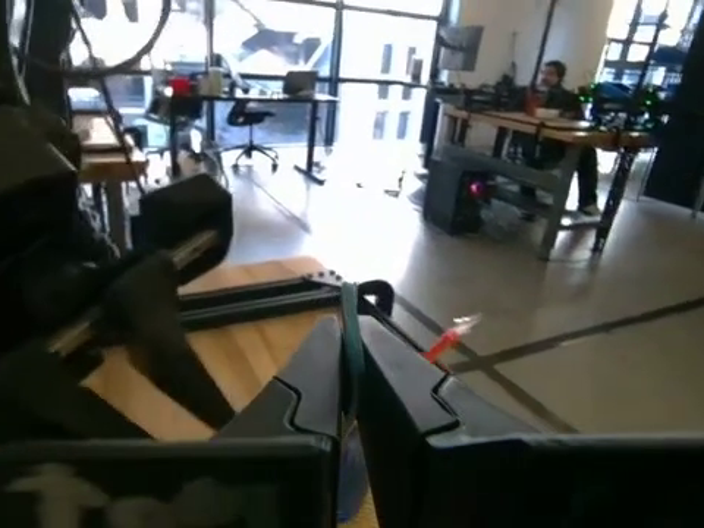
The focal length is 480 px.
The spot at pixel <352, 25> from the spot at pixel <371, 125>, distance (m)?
0.93 m.
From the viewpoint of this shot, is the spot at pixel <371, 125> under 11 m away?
Yes.
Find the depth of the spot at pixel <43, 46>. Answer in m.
0.42 m.
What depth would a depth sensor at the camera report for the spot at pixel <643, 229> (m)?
4.12 m.
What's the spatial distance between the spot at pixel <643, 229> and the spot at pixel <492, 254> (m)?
1.70 m.
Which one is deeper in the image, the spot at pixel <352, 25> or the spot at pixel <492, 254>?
The spot at pixel <352, 25>.
